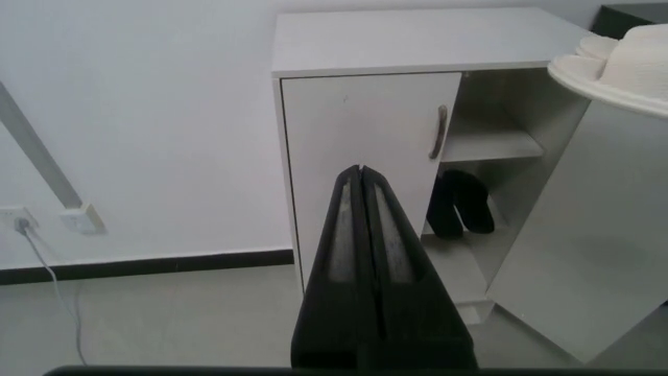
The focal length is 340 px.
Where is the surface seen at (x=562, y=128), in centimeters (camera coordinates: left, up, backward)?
(-44.4, 12.4, -66.4)

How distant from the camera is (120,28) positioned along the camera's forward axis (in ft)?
2.251

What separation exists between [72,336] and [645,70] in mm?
1417

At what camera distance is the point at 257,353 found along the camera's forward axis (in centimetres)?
101.2

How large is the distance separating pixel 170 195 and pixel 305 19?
631 millimetres

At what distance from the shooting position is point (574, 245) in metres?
0.718

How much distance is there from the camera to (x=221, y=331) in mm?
1059

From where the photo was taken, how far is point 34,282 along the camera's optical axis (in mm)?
1171

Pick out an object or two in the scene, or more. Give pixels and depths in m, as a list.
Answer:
- shelf [491,145]: 0.732 m

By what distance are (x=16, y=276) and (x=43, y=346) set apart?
0.288m

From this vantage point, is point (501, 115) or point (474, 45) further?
point (501, 115)

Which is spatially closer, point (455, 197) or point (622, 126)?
point (622, 126)

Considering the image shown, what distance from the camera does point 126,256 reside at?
1131 mm

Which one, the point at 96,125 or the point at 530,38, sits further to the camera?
the point at 96,125

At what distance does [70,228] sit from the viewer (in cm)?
100.2

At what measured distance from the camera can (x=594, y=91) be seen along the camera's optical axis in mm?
297

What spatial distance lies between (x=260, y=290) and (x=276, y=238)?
0.183 metres

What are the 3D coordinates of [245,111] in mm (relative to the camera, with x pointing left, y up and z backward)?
(212, 196, -825)
